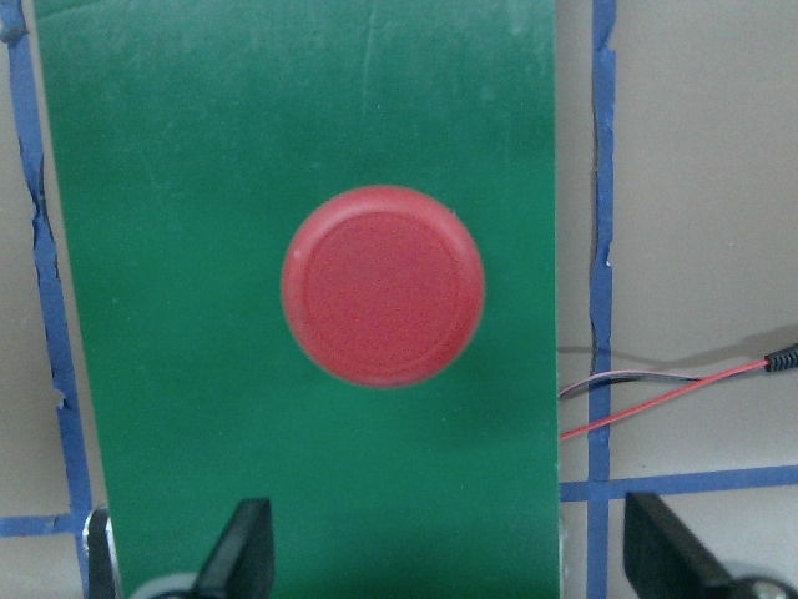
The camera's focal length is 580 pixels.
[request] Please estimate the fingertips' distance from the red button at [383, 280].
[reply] about 2.6 in
